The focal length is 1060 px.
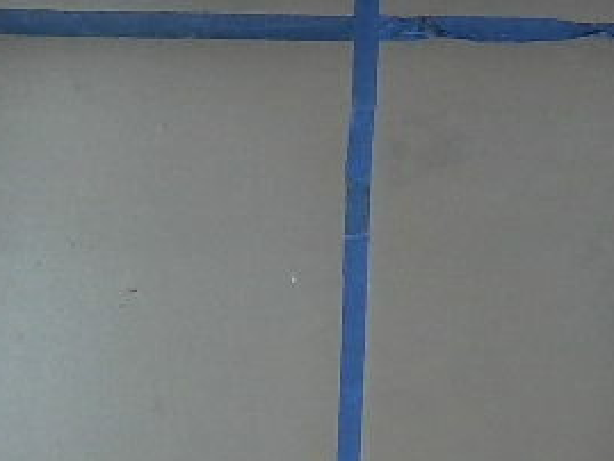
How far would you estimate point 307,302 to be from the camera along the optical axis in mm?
452

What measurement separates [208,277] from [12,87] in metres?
0.11

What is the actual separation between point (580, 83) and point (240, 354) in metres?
0.18

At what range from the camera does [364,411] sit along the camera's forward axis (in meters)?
0.46

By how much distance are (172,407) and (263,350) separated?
0.05 meters

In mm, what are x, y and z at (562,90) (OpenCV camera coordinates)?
(105, -58, 440)

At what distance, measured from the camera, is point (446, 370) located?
1.502 ft

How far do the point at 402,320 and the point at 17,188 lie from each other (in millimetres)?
173

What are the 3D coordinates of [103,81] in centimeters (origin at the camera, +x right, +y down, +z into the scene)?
(-8.4, -6.2, 43.6)

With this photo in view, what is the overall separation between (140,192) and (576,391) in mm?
207

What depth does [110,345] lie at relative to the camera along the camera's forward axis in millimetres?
453

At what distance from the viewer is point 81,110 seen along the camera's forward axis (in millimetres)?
437

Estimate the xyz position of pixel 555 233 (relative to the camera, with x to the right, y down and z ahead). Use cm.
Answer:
(10.5, 0.2, 45.0)

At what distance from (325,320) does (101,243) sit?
0.10m

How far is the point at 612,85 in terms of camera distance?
0.44 meters

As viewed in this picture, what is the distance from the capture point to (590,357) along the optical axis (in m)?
0.46

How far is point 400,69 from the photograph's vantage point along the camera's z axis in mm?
438

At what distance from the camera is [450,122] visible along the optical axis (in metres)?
0.44
